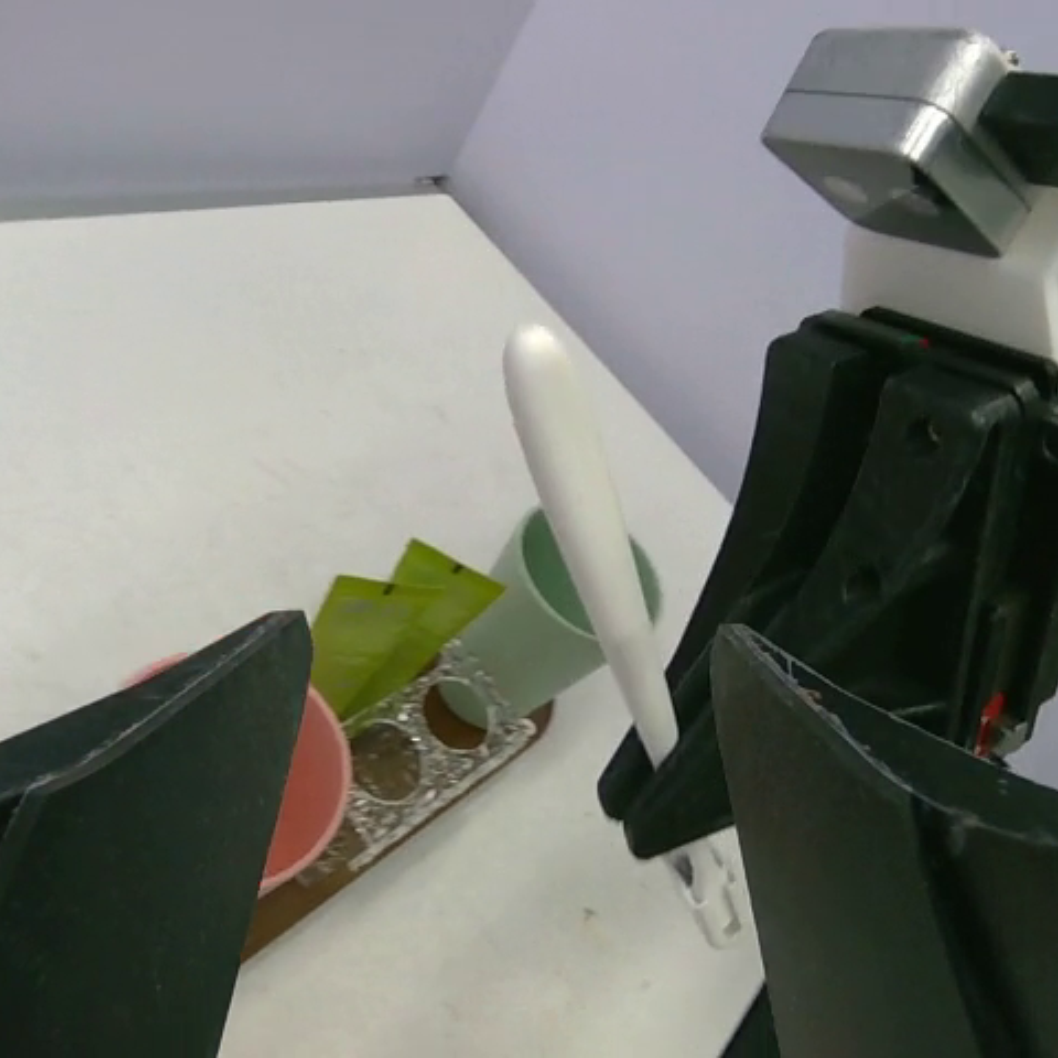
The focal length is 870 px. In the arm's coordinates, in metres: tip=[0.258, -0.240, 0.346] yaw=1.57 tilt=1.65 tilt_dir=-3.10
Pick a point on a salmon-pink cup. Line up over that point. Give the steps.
Salmon-pink cup: at (322, 770)
Where the gripper would land: (142, 1056)
Error right in the image ≈ 0.017 m
Error up in the image ≈ 0.071 m
Image right, in the arm's axes = (cos(yaw), sin(yaw)) = (cos(1.57), sin(1.57)) = (0.001, 1.000)
Image up, in the arm's axes = (-sin(yaw), cos(yaw)) = (-1.000, 0.001)
Move = error right × image right + error up × image up = 0.017 × (0.001, 1.000) + 0.071 × (-1.000, 0.001) = (-0.071, 0.017) m
Goal = tip + move = (0.258, -0.240) + (-0.071, 0.017) = (0.187, -0.223) m
Distance to move = √((-0.071)² + 0.017²) = 0.073 m
Lined up before moving (within 0.02 m)? 0.073 ≥ 0.02, so no
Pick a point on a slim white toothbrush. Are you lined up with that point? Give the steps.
Slim white toothbrush: at (556, 428)
Where the gripper would land: (142, 1056)
Error right in the image ≈ -0.007 m, ignoring height (the point only appears right of the landing spot because of the viewpoint)
Error up in the image ≈ 0.021 m
Image right, in the arm's axes = (cos(yaw), sin(yaw)) = (cos(1.57), sin(1.57)) = (0.001, 1.000)
Image up, in the arm's axes = (-sin(yaw), cos(yaw)) = (-1.000, 0.001)
Move = error right × image right + error up × image up = -0.007 × (0.001, 1.000) + 0.021 × (-1.000, 0.001) = (-0.021, -0.007) m
Goal = tip + move = (0.258, -0.240) + (-0.021, -0.007) = (0.237, -0.247) m
Distance to move = √((-0.021)² + (-0.007)²) = 0.022 m
Lined up (within 0.02 m)? 0.022 ≥ 0.02, so no
